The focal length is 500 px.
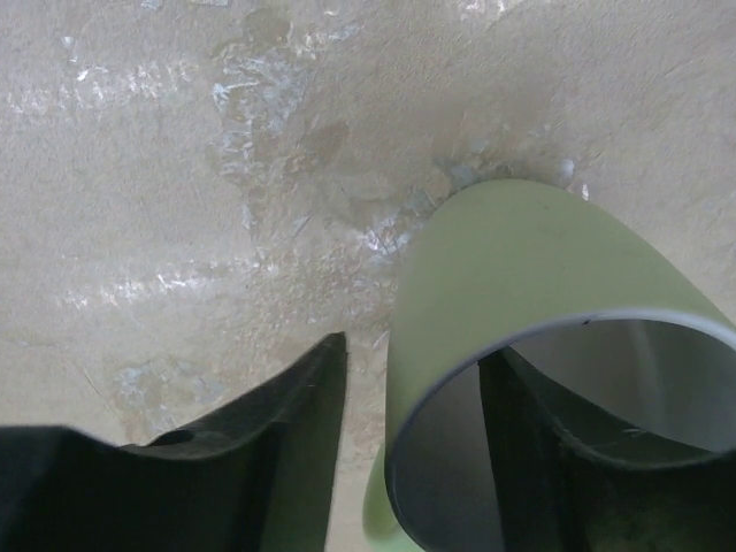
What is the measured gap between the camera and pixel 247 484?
0.065 meters

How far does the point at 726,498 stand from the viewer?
34mm

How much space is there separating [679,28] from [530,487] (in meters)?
0.147

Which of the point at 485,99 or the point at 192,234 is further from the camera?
the point at 192,234

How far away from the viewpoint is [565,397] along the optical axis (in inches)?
3.61

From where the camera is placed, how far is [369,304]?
0.660 ft

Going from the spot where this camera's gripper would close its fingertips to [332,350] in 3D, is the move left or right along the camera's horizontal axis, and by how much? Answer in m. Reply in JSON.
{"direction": "left", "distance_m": 0.021}

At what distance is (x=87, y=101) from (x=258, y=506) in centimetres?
15.2

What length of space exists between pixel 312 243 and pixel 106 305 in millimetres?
88

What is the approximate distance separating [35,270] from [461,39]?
0.177m

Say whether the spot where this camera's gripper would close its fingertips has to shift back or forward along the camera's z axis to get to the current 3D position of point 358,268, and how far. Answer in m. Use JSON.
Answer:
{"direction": "forward", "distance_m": 0.046}

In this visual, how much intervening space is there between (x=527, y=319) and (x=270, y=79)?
0.390ft

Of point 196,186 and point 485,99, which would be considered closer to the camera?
point 485,99

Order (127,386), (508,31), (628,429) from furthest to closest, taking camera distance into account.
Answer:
1. (127,386)
2. (508,31)
3. (628,429)

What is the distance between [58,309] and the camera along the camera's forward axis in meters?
0.210

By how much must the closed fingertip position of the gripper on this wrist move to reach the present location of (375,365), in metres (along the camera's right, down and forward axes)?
(-0.009, 0.010, 0.069)

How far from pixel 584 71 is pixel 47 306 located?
0.217m

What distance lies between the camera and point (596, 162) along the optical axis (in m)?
0.168

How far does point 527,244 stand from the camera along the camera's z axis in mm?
108

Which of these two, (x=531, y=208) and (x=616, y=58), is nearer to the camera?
(x=531, y=208)

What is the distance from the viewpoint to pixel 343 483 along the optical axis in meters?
0.256

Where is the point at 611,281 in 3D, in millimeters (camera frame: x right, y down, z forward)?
(45, 1, 88)

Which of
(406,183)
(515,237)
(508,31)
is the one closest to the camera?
(515,237)

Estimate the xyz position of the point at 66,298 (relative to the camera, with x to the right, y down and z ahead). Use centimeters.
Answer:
(-11.8, 0.9, 20.6)

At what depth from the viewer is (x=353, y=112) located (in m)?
0.165

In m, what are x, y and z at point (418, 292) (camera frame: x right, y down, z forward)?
(0.013, 0.004, 0.126)

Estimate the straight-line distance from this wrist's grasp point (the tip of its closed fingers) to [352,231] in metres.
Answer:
0.062
